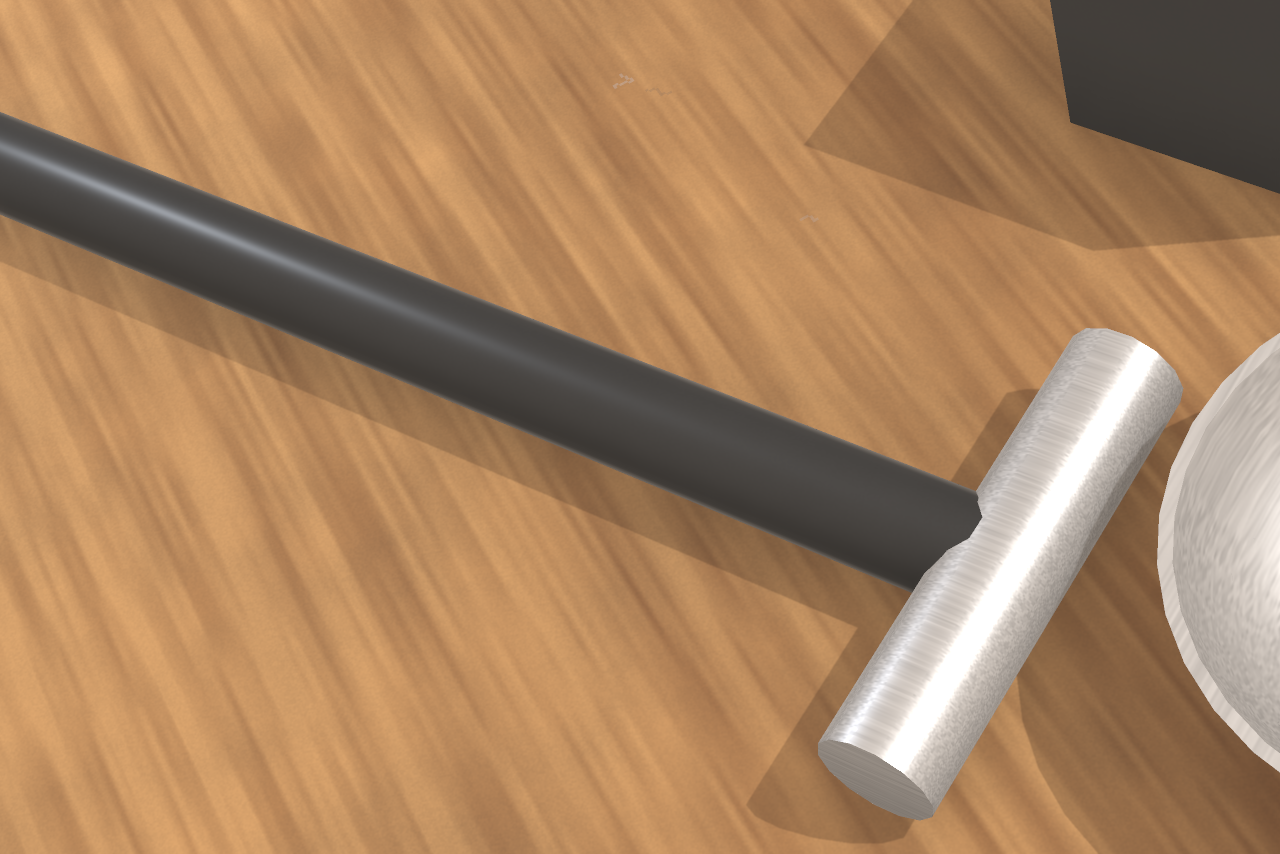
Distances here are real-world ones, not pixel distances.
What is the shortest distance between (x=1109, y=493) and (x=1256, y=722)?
6.6cm

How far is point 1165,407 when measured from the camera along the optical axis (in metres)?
0.566

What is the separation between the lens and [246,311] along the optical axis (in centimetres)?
64.7

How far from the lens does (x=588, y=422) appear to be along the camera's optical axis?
0.593 m

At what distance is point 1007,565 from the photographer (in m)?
0.541

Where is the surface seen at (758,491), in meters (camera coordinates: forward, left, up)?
(0.571, -0.025, -0.014)

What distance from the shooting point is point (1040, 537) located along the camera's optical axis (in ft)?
1.787

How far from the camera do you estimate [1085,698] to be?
1.800 feet

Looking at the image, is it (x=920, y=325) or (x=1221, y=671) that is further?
(x=920, y=325)

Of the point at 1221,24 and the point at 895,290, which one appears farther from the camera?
the point at 895,290

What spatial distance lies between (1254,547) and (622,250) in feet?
0.590

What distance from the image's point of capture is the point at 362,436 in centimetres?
63.4

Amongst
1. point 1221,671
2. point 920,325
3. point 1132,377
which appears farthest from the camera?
point 920,325

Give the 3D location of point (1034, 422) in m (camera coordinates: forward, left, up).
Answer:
(0.560, -0.083, 0.001)

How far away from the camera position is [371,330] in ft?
2.043

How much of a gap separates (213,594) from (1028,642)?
19.3 centimetres
